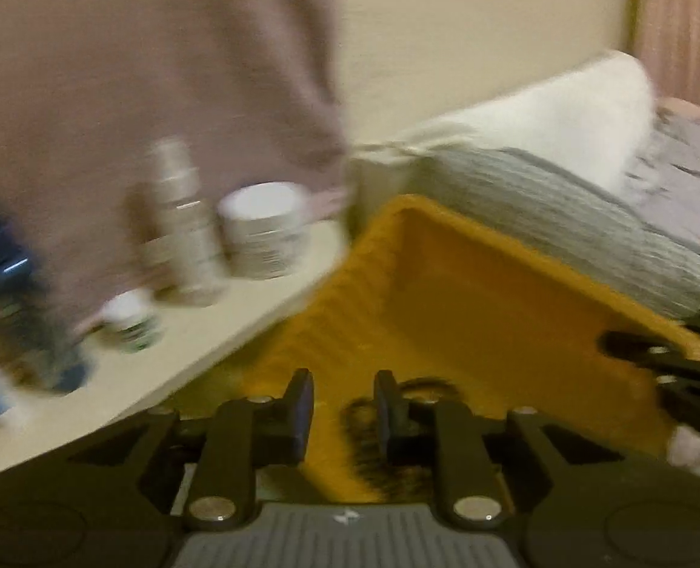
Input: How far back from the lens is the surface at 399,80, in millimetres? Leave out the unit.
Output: 553
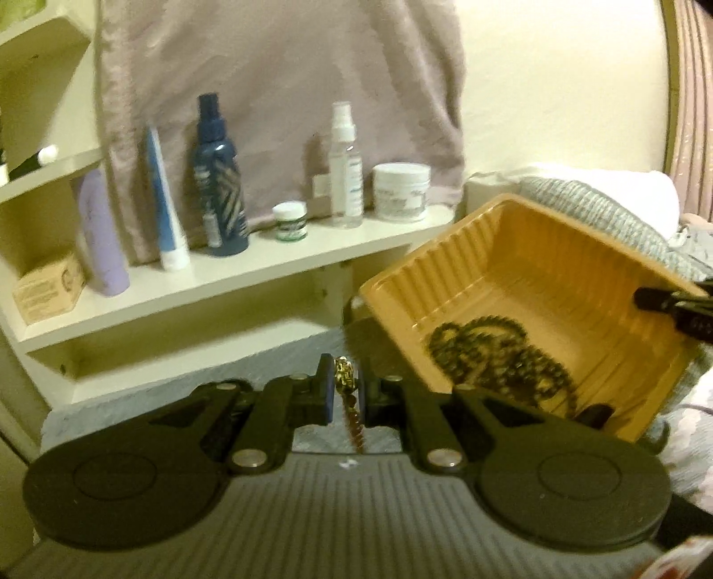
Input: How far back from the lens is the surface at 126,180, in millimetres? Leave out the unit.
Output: 251
